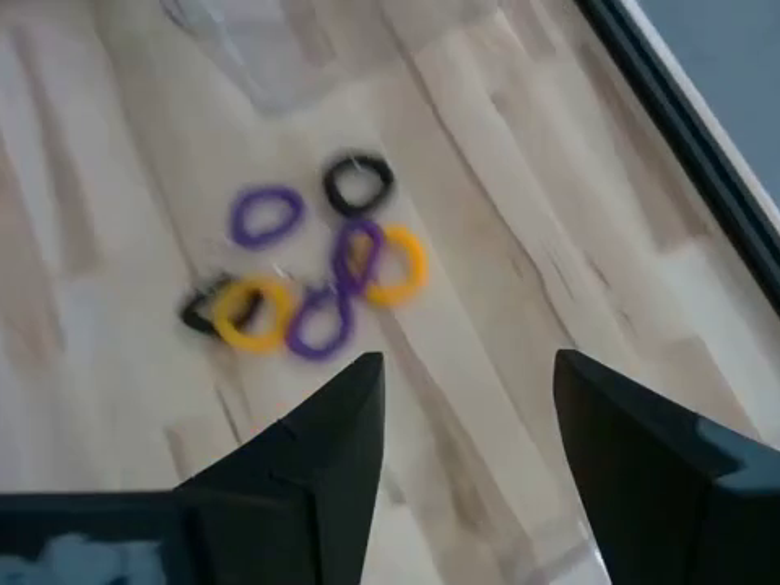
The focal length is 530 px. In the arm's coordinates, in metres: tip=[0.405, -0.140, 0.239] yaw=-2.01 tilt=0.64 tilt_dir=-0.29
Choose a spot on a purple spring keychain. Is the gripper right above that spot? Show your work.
Purple spring keychain: pixel (275, 194)
Going straight down, the gripper lands at: (484, 418)
Offset right in the picture ≈ -0.149 m
Offset up in the picture ≈ 0.159 m
Picture right, in the arm's axes = (cos(yaw), sin(yaw)) = (cos(-2.01), sin(-2.01)) = (-0.425, -0.905)
Picture up, in the arm's axes = (-sin(yaw), cos(yaw)) = (0.905, -0.425)
Move = offset right · picture right + offset up · picture up = -0.149 · (-0.425, -0.905) + 0.159 · (0.905, -0.425) = (0.207, 0.067) m
New position = tip + move = (0.405, -0.140) + (0.207, 0.067) = (0.612, -0.073) m
Length of the move = √(0.207² + 0.067²) = 0.218 m
Lined up (within 0.02 m)? 0.218 ≥ 0.02, so no
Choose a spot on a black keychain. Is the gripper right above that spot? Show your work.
Black keychain: pixel (355, 163)
Going straight down, the gripper lands at: (484, 418)
Offset right in the picture ≈ -0.090 m
Offset up in the picture ≈ 0.181 m
Picture right, in the arm's axes = (cos(yaw), sin(yaw)) = (cos(-2.01), sin(-2.01)) = (-0.425, -0.905)
Picture up, in the arm's axes = (-sin(yaw), cos(yaw)) = (0.905, -0.425)
Move = offset right · picture right + offset up · picture up = -0.090 · (-0.425, -0.905) + 0.181 · (0.905, -0.425) = (0.202, 0.005) m
New position = tip + move = (0.405, -0.140) + (0.202, 0.005) = (0.607, -0.135) m
Length of the move = √(0.202² + 0.005²) = 0.202 m
Lined up (within 0.02 m)? 0.202 ≥ 0.02, so no
